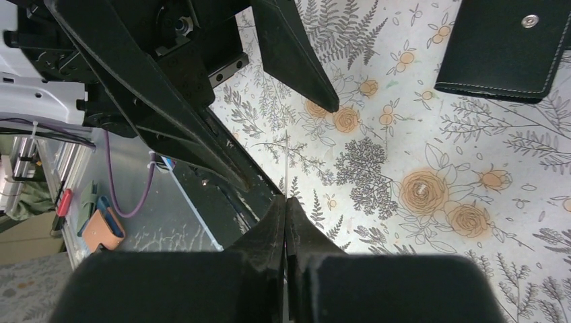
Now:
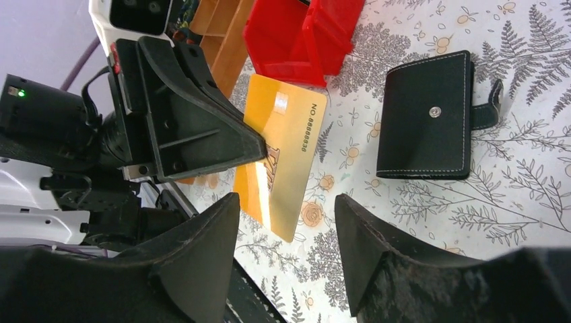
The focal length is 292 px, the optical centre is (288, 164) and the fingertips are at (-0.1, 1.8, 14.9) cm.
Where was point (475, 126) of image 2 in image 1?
[570, 44]
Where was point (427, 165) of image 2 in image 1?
[499, 82]
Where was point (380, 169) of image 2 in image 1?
[441, 80]
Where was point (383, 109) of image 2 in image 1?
[460, 10]
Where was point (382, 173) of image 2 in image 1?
[440, 86]
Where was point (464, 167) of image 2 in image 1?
[544, 90]
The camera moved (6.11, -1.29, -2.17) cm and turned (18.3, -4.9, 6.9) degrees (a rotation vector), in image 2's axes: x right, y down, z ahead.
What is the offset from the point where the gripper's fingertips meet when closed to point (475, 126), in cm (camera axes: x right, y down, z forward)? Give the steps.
In image 1: (570, 44)
Lens distortion: small
With the camera's turn undone = (570, 44) rotated by (-18.3, 4.9, -6.9) degrees = (580, 105)
Parallax in x = 580 − 475 = 105 px
Pixels from centre = 580 − 288 = 292 px
Depth = (focal length × move right − pixels from centre × move ahead) / parallax = (292 × 6.11 − 292 × (-2.17)) / 105 = (1784.12 − (-633.64)) / 105 = 2417.76 / 105 = 23.0 cm
Right of the camera ≈ 14.9 cm
Down from the camera ≈ -3.0 cm
From the fingertips = (right, down, depth) − fingertips = (14.9, -3.0, 23.0) − (-0.1, 1.8, 14.9) = (15.0, -4.8, 8.1) cm
Between the fingers? no
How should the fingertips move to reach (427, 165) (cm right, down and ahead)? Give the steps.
In image 1: (499, 82)
Lens distortion: small
With the camera's turn undone = (499, 82) rotated by (-18.3, 4.9, -6.9) degrees = (521, 149)
Parallax in x = 521 − 427 = 94 px
Pixels from centre = 521 − 288 = 233 px
Depth = (focal length × move right − pixels from centre × move ahead) / parallax = (292 × 6.11 − 233 × (-2.17)) / 94 = (1784.12 − (-505.61)) / 94 = 2289.73 / 94 = 24.4 cm
Right of the camera = (x − centre x) × depth / focal length = (427 − 288) × 24.4 / 292 = 11.6 cm
Down from the camera = (y − centre y) × depth / focal length = (165 − 164) × 24.4 / 292 = 0.1 cm
From the fingertips = (right, down, depth) − fingertips = (11.6, 0.1, 24.4) − (-0.1, 1.8, 14.9) = (11.7, -1.7, 9.5) cm
Between the fingers? no
